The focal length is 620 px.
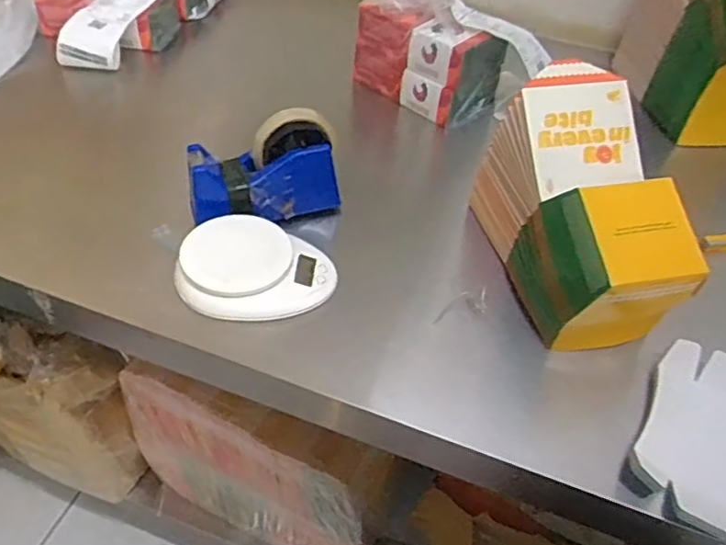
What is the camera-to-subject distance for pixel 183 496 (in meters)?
1.086

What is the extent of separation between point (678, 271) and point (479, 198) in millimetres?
235

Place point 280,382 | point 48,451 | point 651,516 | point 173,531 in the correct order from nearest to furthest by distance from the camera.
point 651,516 → point 280,382 → point 48,451 → point 173,531

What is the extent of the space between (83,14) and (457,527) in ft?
3.070

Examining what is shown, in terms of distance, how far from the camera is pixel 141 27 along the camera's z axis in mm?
917

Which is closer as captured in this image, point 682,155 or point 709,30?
point 709,30

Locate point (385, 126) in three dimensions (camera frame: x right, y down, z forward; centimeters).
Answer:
(3.2, -21.5, 91.7)

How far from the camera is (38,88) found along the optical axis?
35.43 inches

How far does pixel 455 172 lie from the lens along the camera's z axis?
86.7cm

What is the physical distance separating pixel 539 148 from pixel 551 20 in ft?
2.017

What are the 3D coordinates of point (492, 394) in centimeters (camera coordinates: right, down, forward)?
(11.5, 10.9, 55.7)

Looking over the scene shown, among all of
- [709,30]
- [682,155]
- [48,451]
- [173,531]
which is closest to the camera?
[709,30]

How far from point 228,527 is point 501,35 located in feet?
2.939

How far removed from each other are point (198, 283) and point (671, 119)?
2.165 feet

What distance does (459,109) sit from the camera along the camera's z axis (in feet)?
2.765

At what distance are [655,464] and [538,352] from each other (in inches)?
5.52

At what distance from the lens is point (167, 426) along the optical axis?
3.135ft

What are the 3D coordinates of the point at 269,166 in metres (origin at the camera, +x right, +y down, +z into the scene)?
(-0.099, -0.112, 0.655)

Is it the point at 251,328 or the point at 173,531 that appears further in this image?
the point at 173,531

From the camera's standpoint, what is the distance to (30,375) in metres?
0.865

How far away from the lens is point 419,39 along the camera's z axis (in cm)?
80.5

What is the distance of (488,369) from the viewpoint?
57.6 cm

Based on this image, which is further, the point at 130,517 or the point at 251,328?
the point at 130,517
